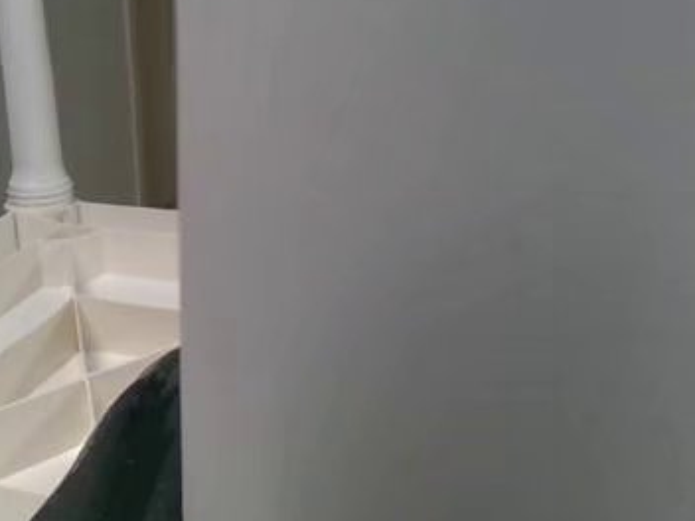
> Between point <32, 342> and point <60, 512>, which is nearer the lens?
point <60, 512>
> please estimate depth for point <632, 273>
2.2 in
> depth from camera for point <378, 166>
2.2 in
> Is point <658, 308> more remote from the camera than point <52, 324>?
no
